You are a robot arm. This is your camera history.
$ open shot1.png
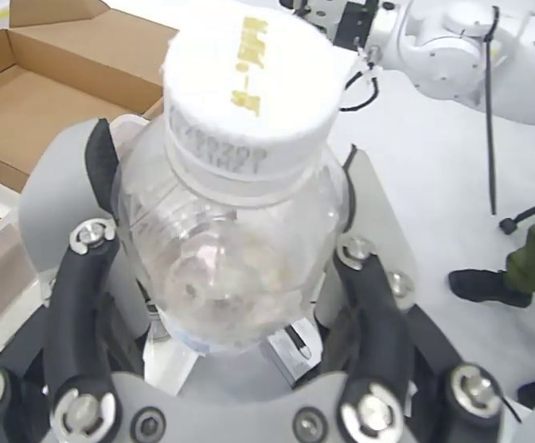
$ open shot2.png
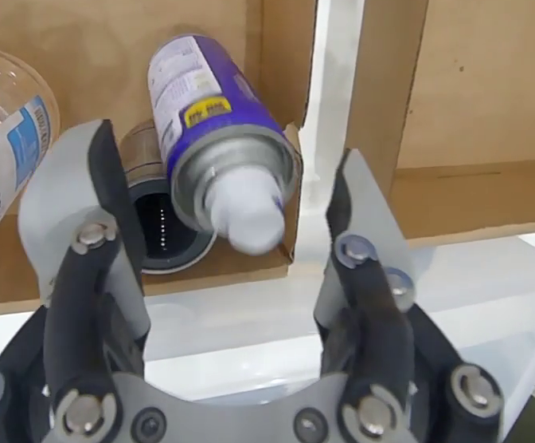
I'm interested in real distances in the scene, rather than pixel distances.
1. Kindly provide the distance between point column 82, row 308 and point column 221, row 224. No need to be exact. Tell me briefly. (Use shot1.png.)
Close to 3 cm.
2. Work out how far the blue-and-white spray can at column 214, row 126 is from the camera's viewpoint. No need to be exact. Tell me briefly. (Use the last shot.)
That's 11 cm.
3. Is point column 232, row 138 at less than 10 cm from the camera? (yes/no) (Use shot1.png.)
yes
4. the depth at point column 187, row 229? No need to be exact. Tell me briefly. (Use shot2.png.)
Somewhere near 18 cm.
